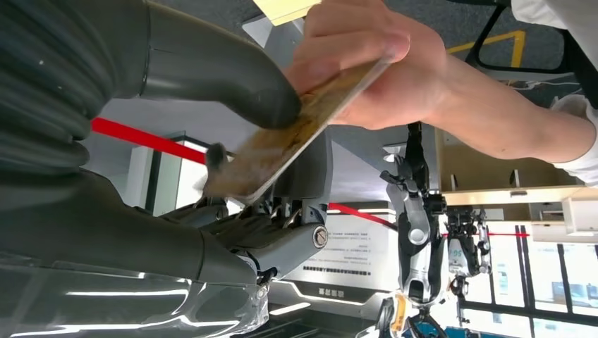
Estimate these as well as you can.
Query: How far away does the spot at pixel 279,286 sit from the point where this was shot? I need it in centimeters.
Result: 911.2
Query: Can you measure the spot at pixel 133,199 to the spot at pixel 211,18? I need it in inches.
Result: 110.6
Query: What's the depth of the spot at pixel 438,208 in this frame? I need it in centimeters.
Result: 183.2
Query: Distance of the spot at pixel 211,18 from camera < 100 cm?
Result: no
